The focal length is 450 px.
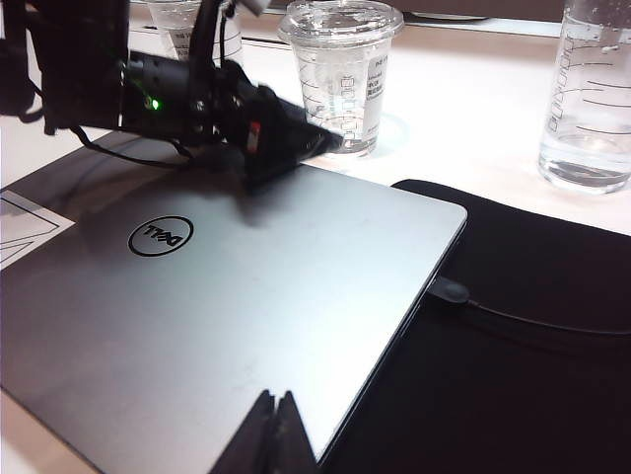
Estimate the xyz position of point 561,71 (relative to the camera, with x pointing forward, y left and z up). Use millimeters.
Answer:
(306, -163, 111)

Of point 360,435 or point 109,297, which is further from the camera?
point 109,297

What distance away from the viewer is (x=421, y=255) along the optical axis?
0.26 meters

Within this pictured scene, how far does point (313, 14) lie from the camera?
345mm

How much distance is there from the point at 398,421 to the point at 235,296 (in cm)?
10.4

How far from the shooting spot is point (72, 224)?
0.30m

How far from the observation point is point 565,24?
0.29 m

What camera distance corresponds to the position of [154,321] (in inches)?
9.17

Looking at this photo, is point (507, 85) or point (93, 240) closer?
point (93, 240)

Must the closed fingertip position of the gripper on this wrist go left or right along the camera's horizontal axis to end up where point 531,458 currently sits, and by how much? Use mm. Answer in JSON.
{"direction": "right", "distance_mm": 96}

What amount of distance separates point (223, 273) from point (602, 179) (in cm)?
27.7

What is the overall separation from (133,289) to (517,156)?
31.7 centimetres

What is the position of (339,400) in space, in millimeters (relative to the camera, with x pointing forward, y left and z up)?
(192, -8, -70)

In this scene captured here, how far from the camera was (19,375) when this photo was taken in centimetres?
21.3

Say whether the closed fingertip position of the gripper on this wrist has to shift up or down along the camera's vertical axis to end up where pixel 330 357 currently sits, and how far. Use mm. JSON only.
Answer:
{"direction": "down", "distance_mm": 20}

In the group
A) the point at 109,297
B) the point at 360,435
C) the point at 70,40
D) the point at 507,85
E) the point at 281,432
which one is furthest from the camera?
the point at 507,85

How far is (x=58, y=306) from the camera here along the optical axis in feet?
0.81

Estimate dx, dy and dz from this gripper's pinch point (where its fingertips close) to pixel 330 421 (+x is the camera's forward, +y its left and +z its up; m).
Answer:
(0.089, -0.013, -0.039)

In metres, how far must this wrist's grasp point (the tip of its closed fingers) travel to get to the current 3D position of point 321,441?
0.10

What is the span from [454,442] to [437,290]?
7.9 cm

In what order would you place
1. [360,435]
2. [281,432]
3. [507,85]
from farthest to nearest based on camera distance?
[507,85] → [360,435] → [281,432]

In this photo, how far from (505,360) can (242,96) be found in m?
0.22

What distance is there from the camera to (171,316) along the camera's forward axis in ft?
0.77

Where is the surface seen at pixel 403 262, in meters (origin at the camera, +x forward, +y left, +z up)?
(0.254, -0.047, -0.015)

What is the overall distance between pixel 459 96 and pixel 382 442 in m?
0.40

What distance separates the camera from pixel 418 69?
1.811 ft
